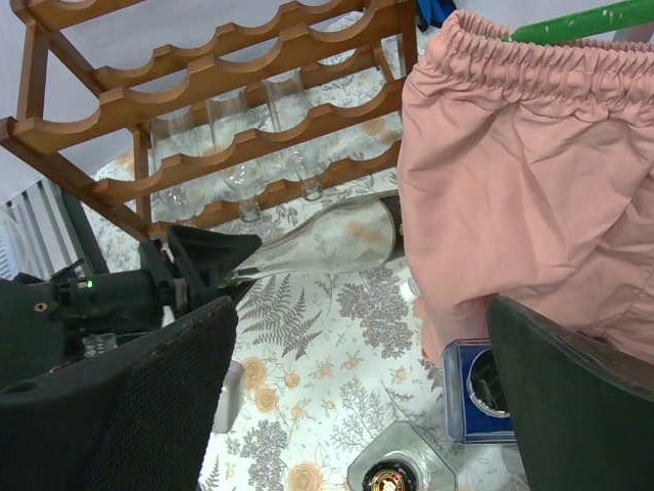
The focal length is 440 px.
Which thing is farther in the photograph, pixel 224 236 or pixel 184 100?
pixel 184 100

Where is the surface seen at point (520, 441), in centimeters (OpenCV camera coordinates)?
(5.4, 5.4, 11.7)

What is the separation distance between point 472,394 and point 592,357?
0.173 meters

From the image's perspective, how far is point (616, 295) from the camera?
0.290m

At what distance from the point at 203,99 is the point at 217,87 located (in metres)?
0.020

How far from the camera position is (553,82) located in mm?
206

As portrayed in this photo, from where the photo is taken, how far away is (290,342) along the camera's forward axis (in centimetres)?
58.0

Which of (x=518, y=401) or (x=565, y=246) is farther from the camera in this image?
(x=565, y=246)

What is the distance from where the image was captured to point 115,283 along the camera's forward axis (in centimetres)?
31.3

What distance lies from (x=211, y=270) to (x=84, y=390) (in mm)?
260

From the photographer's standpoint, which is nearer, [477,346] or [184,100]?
[477,346]

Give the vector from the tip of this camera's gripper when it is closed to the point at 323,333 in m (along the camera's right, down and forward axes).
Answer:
(-0.016, 0.094, 0.425)

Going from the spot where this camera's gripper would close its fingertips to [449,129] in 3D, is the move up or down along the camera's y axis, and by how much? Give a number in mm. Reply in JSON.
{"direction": "up", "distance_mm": 86}

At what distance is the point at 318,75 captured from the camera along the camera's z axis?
748 mm

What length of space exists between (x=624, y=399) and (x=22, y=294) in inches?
12.46

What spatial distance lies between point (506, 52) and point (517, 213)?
0.103m

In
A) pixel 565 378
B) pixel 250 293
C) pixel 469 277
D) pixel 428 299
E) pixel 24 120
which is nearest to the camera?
pixel 565 378

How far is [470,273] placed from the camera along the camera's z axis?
0.959 feet

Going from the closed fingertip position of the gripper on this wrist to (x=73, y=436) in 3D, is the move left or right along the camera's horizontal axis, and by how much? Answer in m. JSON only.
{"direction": "left", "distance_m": 0.051}

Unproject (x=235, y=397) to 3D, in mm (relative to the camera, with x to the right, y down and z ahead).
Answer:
(-59, 99, 294)

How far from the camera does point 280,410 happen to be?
546 millimetres

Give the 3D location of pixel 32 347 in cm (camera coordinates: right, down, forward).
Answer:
(-17.5, 6.1, 27.7)

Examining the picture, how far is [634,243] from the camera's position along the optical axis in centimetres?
26.2

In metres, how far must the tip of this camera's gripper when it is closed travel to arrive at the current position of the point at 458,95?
0.143

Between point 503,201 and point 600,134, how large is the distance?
66 millimetres

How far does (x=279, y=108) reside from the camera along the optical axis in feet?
2.449

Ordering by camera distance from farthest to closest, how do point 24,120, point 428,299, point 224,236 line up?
point 24,120, point 224,236, point 428,299
